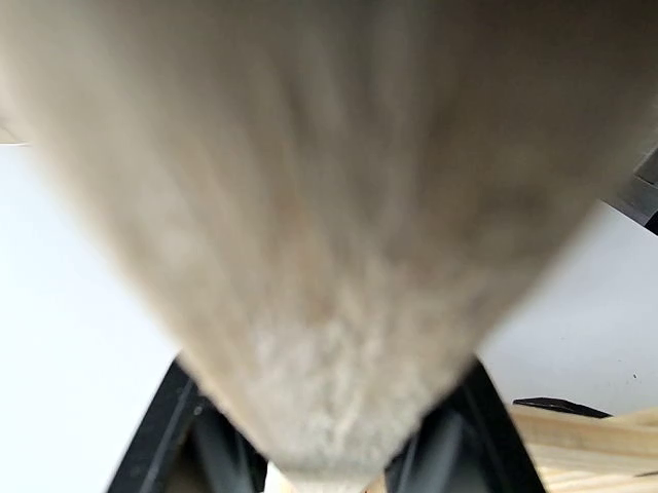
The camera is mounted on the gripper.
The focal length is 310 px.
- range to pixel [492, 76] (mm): 38
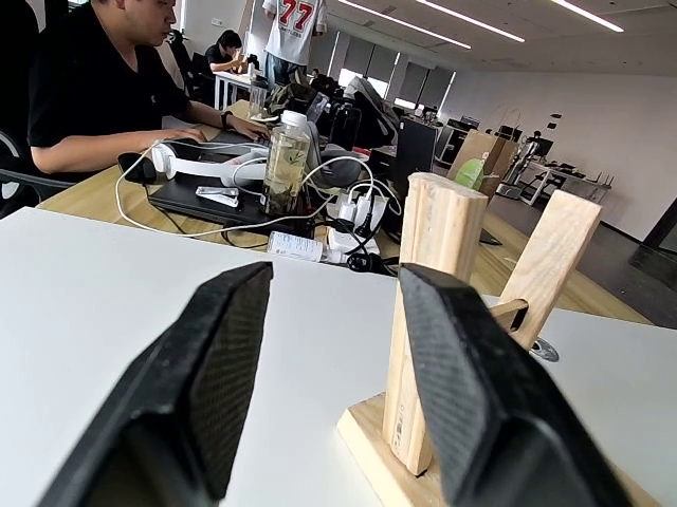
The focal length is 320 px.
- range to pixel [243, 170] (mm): 630
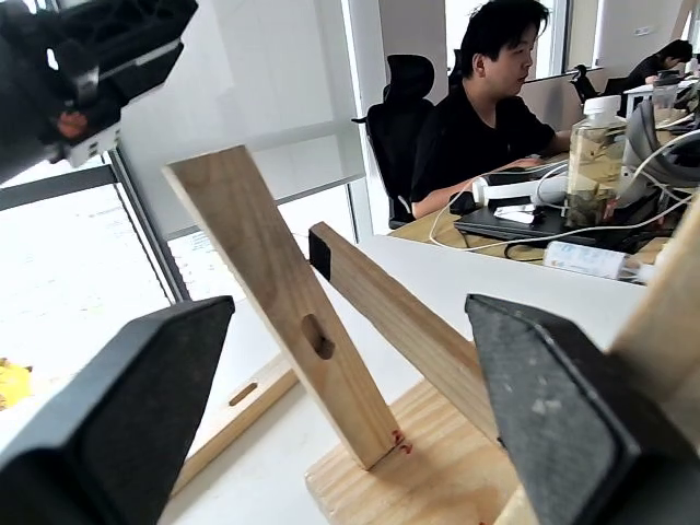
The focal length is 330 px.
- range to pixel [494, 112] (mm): 1092
